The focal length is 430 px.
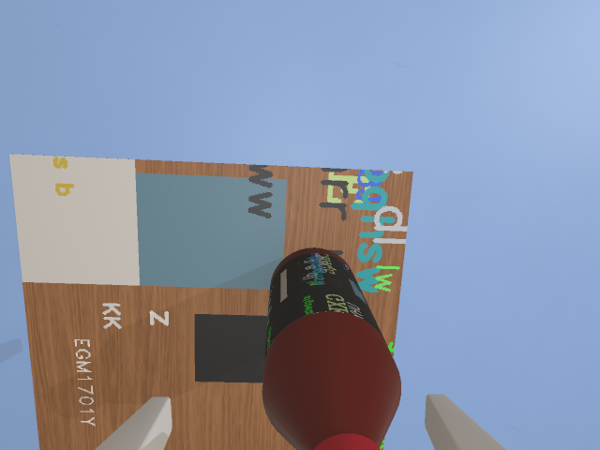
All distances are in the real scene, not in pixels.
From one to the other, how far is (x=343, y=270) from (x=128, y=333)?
182 mm

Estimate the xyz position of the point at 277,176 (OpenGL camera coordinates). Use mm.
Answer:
(-16, 36, -321)

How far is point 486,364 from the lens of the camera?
0.36 meters

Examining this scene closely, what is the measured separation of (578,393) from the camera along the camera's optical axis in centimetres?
37.6

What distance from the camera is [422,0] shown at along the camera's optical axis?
0.979ft

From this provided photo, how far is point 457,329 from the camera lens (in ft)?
1.17

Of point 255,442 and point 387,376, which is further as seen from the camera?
point 255,442

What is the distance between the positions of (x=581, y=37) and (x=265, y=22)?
8.88 inches

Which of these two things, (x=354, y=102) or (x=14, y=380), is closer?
(x=354, y=102)

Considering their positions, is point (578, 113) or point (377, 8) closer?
point (377, 8)

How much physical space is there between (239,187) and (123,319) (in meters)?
0.14

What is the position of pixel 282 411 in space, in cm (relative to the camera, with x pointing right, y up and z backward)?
(-0.8, -8.2, -19.1)

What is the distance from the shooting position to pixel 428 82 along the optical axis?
0.31 m

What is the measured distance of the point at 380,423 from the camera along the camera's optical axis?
0.588 feet

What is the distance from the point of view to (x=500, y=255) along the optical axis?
0.34m

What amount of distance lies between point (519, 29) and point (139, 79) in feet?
0.89

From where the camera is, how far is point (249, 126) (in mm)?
313
